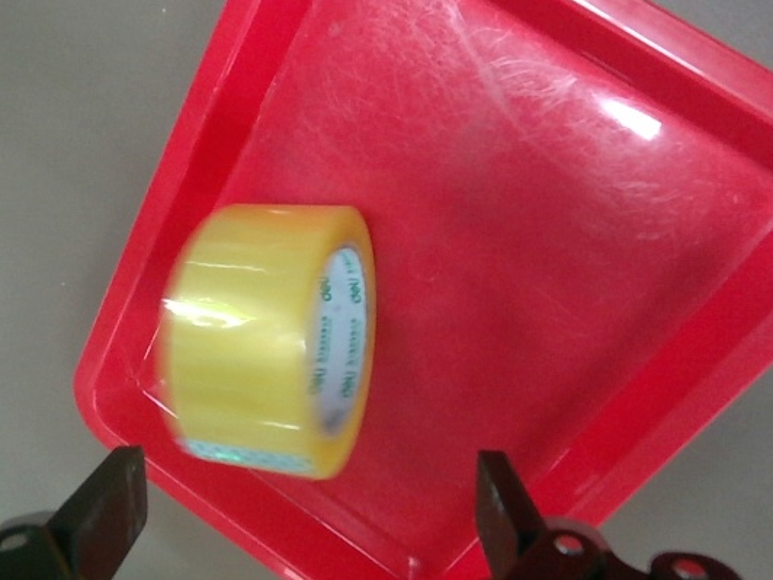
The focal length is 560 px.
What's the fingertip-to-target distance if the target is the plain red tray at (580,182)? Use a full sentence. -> From the fingertips, the distance to the plain red tray comes to 16.2 cm.
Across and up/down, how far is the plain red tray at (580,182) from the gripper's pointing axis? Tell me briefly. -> Move the gripper 10.9 cm right and 8.3 cm up.
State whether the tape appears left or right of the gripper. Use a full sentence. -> Aligning the TCP with the tape requires a shift to the left.
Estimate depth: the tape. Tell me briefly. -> The camera is separated from the tape by 18.8 cm.
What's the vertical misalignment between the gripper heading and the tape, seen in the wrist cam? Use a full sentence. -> The up/down offset of the tape from the tool axis, in the end effector's frame, is 3.4 cm up.
